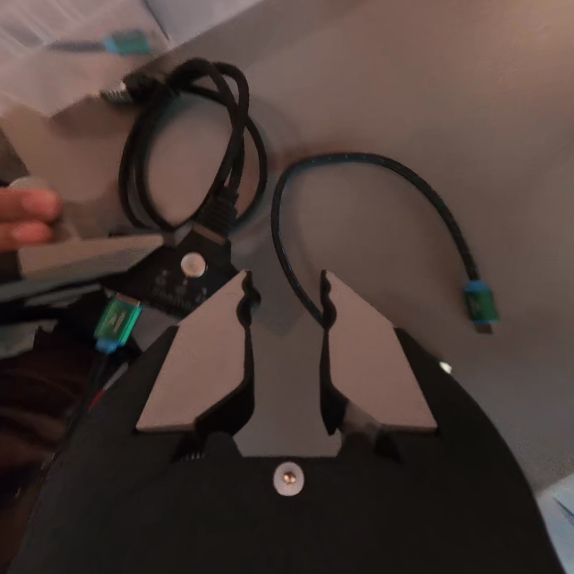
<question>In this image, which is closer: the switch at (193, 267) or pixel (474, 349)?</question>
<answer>That's the switch at (193, 267).</answer>
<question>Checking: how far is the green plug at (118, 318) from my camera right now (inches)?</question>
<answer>I'd say 6.3 in.</answer>
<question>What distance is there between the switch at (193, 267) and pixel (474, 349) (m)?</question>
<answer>About 0.227 m.</answer>
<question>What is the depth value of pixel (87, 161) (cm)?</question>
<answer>It's about 24.5 cm away.</answer>
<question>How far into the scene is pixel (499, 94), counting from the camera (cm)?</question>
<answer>That's 21.4 cm.</answer>
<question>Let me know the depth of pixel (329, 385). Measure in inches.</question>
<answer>It's about 2.8 in away.</answer>
